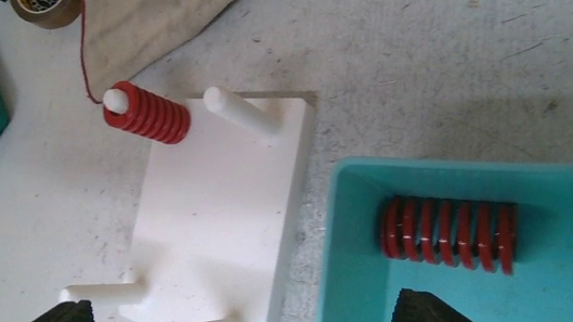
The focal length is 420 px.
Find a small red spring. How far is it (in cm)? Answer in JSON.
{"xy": [156, 118], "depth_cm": 26.6}
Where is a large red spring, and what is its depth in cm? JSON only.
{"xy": [431, 230], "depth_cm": 17.9}
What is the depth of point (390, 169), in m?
0.160
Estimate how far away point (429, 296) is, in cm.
8.4
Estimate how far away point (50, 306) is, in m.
0.358
